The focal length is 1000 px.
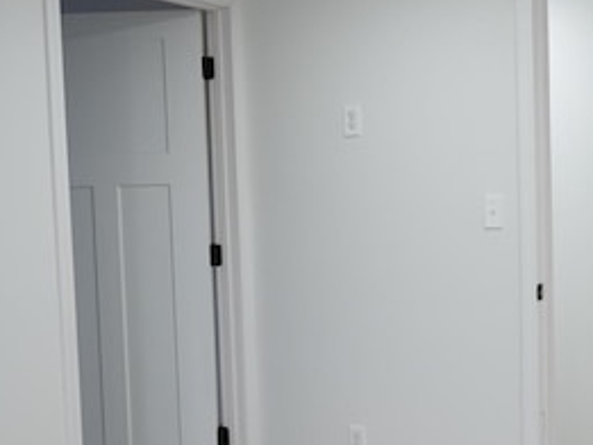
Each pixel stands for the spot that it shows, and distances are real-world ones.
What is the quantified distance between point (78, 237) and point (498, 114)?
1717mm

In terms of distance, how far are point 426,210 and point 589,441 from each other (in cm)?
137

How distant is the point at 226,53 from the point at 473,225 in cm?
119

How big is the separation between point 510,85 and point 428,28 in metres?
0.38

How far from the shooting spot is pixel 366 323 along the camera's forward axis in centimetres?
371

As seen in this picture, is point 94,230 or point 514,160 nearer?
point 514,160

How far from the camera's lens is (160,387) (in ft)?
13.1

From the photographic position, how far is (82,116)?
13.2ft

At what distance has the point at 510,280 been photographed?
338cm

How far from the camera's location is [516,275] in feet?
11.1

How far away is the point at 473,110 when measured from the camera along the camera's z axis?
11.3ft

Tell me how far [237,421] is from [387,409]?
64cm

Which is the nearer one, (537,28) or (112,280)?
(537,28)

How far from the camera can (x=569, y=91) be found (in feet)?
13.8

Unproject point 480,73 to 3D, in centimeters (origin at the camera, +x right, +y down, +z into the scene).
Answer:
(64, -52, 344)

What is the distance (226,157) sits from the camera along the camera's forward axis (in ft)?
12.9

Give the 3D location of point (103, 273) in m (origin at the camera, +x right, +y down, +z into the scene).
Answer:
(-0.74, 0.20, 4.01)

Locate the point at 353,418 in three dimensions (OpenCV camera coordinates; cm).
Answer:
(22, 75, 376)

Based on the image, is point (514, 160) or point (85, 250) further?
point (85, 250)

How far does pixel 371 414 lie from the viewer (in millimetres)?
3711

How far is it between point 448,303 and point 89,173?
1.50 meters
